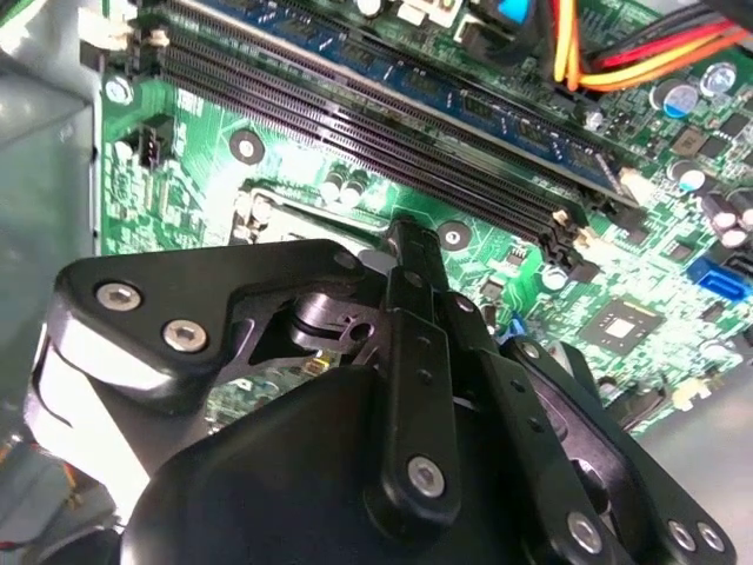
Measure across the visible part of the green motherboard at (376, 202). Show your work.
Real size ≈ 21.1 cm
Opposite edges: (101, 168), (718, 246)
Apparent size = √((718 − 101)² + (246 − 168)²) = 622 px
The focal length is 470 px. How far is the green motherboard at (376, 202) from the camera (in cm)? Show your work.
Distance from the camera = focal length × real size / apparent size = 470 × 21.1 / 622 = 15.9 cm
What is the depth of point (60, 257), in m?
0.181
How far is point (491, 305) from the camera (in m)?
0.175
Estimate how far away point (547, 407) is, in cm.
11.0
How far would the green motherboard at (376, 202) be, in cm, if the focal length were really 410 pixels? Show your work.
Distance from the camera = focal length × real size / apparent size = 410 × 21.1 / 622 = 13.9 cm
